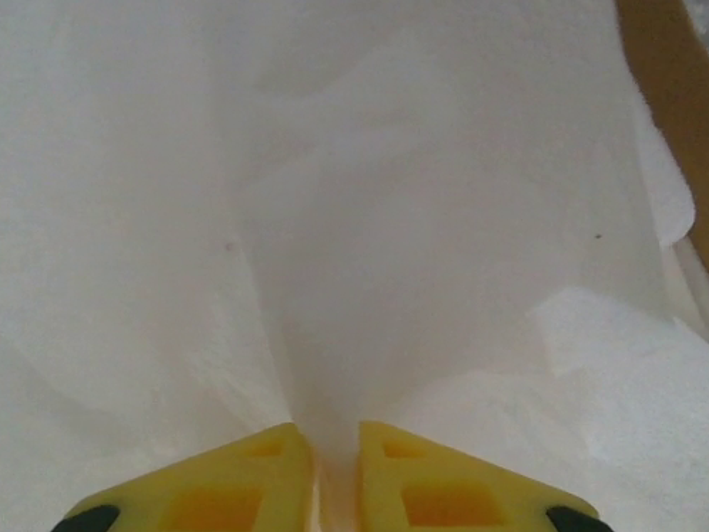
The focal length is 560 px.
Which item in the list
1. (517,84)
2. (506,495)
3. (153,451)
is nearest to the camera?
(506,495)

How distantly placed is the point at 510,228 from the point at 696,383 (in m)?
0.054

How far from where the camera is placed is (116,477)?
120mm

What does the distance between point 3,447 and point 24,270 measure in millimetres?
38

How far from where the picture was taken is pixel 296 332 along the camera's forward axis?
0.128 m

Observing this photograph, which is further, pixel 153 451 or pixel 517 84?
pixel 517 84

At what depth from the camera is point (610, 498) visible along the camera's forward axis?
0.436 feet

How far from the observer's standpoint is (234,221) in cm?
13.3

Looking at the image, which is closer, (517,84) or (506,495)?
(506,495)

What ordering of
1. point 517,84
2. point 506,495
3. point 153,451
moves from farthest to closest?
point 517,84
point 153,451
point 506,495

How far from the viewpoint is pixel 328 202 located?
5.15 inches

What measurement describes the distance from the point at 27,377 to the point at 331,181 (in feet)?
0.260

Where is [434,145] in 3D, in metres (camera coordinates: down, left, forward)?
(-0.030, -0.020, 0.139)

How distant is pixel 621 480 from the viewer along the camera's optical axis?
0.436 feet

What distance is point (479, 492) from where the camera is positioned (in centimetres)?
7.0

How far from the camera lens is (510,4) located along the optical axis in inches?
5.57

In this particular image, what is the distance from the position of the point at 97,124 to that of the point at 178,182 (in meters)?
0.022

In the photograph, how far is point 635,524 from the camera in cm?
13.4

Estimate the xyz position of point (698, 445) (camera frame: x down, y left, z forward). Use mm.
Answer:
(41, -78, 131)

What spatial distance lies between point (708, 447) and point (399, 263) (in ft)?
0.265

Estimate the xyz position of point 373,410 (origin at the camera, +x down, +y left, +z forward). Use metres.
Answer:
(0.032, -0.004, 0.128)

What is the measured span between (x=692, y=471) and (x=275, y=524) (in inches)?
4.42

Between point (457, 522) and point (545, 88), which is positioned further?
point (545, 88)
